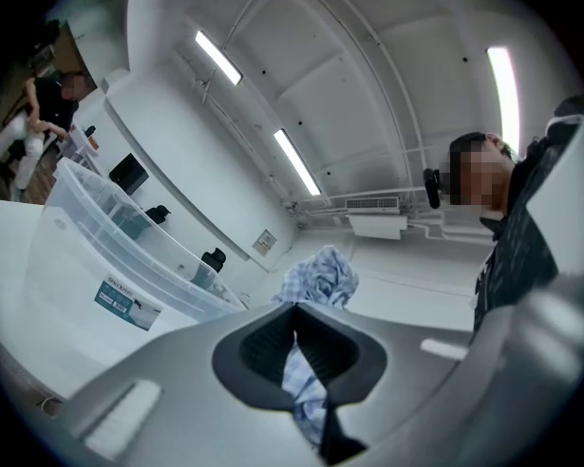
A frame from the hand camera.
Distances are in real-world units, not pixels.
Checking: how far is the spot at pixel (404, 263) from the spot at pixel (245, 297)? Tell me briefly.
Around 329 centimetres, point to point.
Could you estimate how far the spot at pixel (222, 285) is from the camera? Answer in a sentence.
I'd say 58 centimetres.
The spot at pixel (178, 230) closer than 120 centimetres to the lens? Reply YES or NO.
NO.
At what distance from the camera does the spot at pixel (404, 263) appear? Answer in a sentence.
It's about 202 centimetres away.
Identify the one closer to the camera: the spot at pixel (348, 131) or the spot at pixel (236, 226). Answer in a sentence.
The nearer one is the spot at pixel (348, 131).
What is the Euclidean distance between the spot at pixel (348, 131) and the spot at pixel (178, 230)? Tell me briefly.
340 centimetres or so.
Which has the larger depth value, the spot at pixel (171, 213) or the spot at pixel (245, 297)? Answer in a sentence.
The spot at pixel (245, 297) is the farther one.
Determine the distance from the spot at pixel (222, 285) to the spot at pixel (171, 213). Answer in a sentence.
They're about 259 centimetres apart.
